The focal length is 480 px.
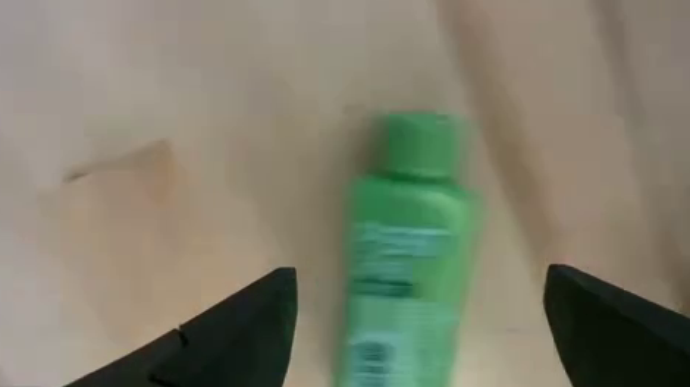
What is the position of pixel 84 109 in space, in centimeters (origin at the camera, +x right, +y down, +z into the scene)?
(-7.5, -2.4, 14.5)

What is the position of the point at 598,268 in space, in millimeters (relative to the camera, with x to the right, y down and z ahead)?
(86, 26, 154)

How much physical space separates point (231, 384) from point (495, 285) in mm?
108

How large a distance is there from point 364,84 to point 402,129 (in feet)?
0.068

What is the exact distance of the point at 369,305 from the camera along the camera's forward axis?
130mm

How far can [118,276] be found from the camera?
15.8 cm

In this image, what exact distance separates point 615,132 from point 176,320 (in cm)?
15.4

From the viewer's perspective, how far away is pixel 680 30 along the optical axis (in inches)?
5.30

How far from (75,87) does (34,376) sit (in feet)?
0.327

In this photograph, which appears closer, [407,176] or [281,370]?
[281,370]

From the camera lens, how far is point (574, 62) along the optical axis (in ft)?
0.452

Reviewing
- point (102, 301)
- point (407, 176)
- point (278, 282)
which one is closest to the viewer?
point (278, 282)

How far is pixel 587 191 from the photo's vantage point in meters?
0.147

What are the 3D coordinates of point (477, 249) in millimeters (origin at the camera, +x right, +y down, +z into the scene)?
(44, 18, 153)

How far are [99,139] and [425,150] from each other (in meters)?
0.095

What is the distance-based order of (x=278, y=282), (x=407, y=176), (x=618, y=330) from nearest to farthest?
1. (x=618, y=330)
2. (x=278, y=282)
3. (x=407, y=176)

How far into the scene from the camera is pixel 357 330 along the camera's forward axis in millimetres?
132

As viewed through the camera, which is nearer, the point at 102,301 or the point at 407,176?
the point at 407,176

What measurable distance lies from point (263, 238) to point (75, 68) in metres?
0.071

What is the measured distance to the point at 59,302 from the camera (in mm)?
161

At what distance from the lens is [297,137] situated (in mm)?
146

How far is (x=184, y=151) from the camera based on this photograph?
147 millimetres

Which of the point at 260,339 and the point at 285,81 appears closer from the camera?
the point at 260,339
